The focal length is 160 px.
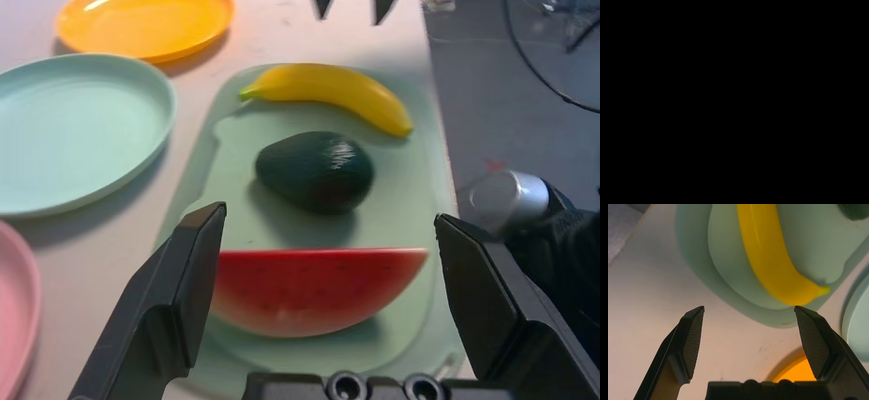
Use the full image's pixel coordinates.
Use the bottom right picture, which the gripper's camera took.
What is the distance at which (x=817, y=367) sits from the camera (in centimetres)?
9.3

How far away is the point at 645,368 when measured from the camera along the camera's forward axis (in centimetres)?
18.9

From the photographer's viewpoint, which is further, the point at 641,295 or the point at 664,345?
the point at 641,295

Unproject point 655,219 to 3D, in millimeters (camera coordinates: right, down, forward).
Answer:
(-75, -76, 147)

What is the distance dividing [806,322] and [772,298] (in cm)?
9.5

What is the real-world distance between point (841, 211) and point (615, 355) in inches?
11.94

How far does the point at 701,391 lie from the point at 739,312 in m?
0.126

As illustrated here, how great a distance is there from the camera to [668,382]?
0.075 metres

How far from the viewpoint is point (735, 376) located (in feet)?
0.753

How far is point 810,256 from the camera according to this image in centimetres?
19.4

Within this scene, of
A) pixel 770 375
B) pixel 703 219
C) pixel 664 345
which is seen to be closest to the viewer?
pixel 664 345

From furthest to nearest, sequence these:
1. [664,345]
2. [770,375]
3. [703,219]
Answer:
1. [770,375]
2. [703,219]
3. [664,345]

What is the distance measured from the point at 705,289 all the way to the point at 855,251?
197 mm

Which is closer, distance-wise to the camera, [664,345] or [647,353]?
[664,345]

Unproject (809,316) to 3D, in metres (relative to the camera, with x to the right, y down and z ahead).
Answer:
(0.048, 0.010, 0.105)

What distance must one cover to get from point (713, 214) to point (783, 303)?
131mm

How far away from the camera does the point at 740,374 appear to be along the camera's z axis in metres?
0.230

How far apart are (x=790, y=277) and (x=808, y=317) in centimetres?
9.0

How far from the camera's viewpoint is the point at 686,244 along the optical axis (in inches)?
6.32

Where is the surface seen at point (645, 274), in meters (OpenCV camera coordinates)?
(-0.090, -0.027, 0.159)

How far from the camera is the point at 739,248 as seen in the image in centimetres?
17.3

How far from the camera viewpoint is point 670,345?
0.082 m

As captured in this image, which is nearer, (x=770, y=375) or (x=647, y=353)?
(x=647, y=353)
